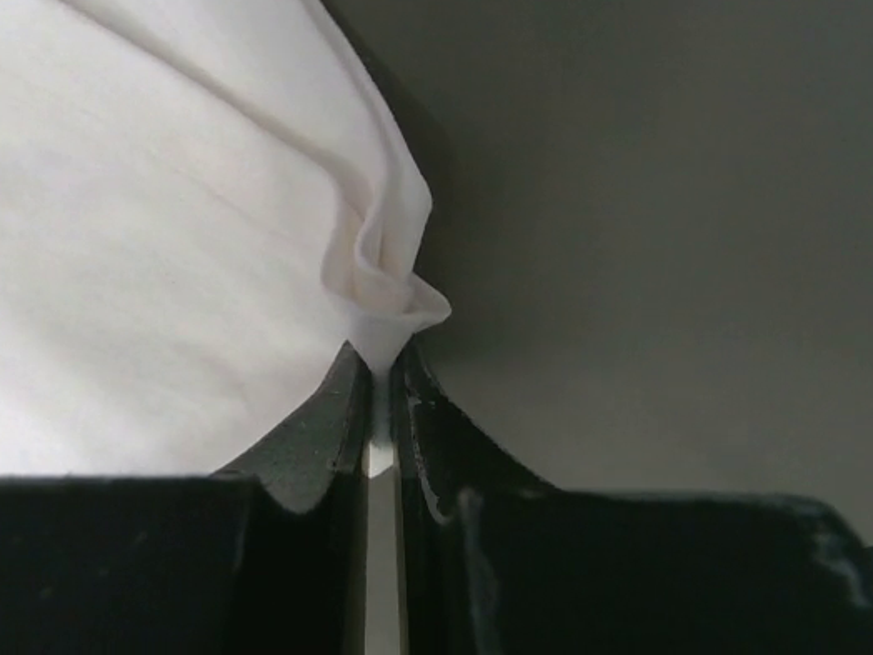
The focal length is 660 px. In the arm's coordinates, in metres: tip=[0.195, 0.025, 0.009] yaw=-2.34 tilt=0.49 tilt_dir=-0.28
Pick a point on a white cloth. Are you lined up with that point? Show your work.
White cloth: at (147, 192)
Where the gripper would land: (385, 349)
Gap right in the picture ≈ -0.050 m
Gap up in the picture ≈ 0.035 m
Picture right, in the arm's axes = (cos(yaw), sin(yaw)) = (cos(-2.34), sin(-2.34)) = (-0.696, -0.718)
Picture up, in the arm's axes = (-sin(yaw), cos(yaw)) = (0.718, -0.696)
Move = gap right * picture right + gap up * picture up = -0.050 * (-0.696, -0.718) + 0.035 * (0.718, -0.696) = (0.060, 0.012) m
Goal = tip + move = (0.195, 0.025) + (0.060, 0.012) = (0.255, 0.037) m
Distance to move = sqrt(0.060^2 + 0.012^2) = 0.061 m
Lined up (within 0.02 m)? 0.061 >= 0.02, so no
